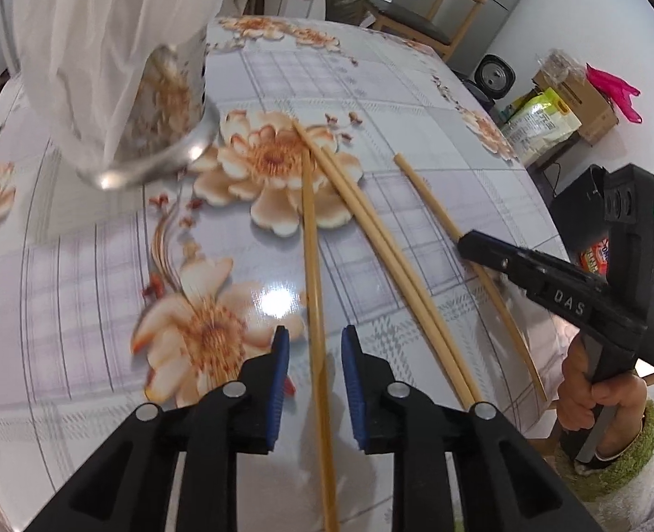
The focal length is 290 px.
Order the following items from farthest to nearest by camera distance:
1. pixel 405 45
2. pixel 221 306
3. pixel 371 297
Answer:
pixel 405 45, pixel 371 297, pixel 221 306

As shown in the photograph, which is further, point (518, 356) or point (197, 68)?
point (518, 356)

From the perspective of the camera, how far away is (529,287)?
0.134 m

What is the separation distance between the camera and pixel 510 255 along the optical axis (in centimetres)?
15.8

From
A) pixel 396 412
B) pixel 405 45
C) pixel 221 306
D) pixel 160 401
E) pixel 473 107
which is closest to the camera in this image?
pixel 396 412

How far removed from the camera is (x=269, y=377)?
0.275 feet

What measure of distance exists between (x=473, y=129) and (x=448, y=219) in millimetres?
191

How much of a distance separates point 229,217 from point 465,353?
0.167 meters

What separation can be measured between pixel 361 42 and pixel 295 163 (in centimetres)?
30.4

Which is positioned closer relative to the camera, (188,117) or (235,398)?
(235,398)

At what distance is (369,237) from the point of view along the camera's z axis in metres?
0.176

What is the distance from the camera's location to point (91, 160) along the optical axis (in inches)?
4.02

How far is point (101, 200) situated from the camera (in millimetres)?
135

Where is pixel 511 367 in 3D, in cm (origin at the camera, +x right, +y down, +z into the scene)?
(13.6, 7.3, 16.9)

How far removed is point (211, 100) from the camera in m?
0.192

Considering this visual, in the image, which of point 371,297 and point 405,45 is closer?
point 371,297

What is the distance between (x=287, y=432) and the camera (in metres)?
0.118

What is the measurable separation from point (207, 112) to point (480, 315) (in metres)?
0.242

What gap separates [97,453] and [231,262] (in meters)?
0.115

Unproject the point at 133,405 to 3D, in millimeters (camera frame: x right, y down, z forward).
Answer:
(-91, 66, 101)

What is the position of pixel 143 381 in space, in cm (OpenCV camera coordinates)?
(-8.6, 5.5, 10.8)

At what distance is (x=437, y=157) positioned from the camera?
0.792 feet

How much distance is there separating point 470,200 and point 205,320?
0.752 ft
